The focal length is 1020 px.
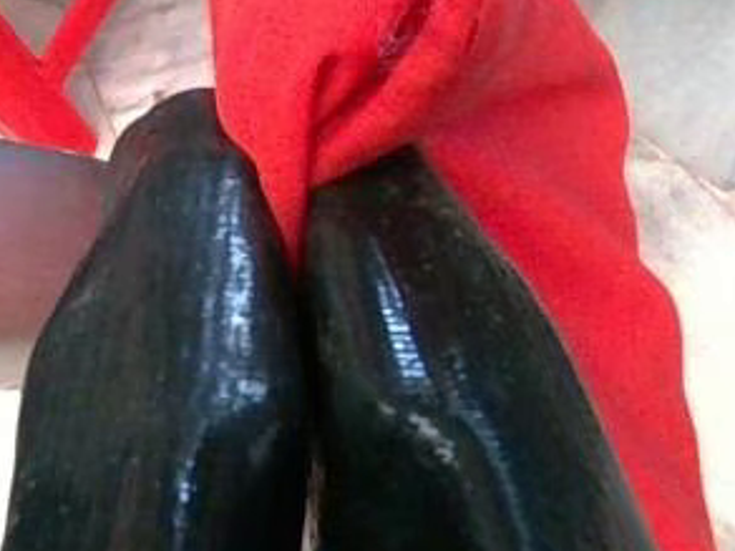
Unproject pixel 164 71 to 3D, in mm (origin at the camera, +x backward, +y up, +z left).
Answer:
(-960, 197, 195)

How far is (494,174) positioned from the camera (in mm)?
98

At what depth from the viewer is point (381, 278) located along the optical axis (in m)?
0.062

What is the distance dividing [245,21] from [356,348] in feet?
0.088

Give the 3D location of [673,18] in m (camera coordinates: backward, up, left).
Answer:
(-0.994, 0.244, -0.286)

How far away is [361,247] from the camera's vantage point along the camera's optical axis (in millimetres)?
63

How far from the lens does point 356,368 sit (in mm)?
61

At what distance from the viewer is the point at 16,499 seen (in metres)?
0.063

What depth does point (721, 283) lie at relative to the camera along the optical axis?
2.952ft

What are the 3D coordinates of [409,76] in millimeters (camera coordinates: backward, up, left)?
(-68, 13, -3)

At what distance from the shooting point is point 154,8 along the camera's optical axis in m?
0.986

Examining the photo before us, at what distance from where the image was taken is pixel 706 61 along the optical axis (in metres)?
0.971

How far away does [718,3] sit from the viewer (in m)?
0.985
